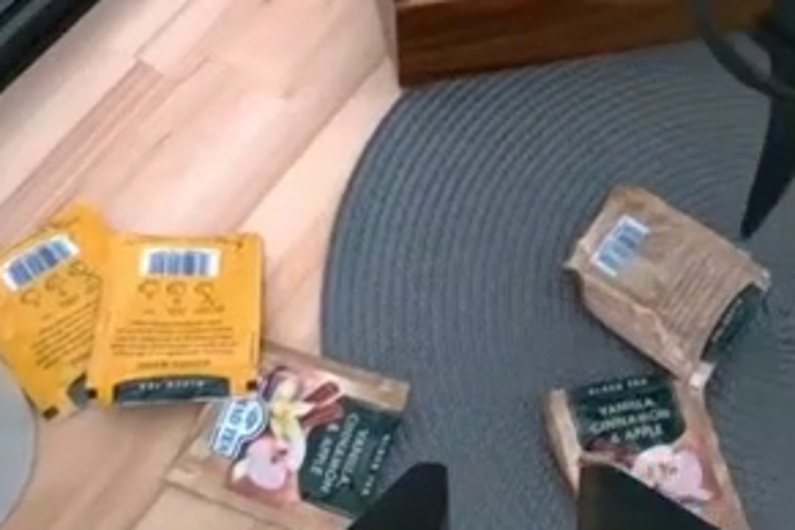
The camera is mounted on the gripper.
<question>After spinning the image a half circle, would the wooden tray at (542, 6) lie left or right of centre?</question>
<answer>left</answer>
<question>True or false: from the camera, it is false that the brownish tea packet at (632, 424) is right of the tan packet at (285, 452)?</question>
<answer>false</answer>
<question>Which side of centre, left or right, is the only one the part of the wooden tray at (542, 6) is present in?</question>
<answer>right</answer>
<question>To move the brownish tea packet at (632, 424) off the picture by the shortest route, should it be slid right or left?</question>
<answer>right</answer>
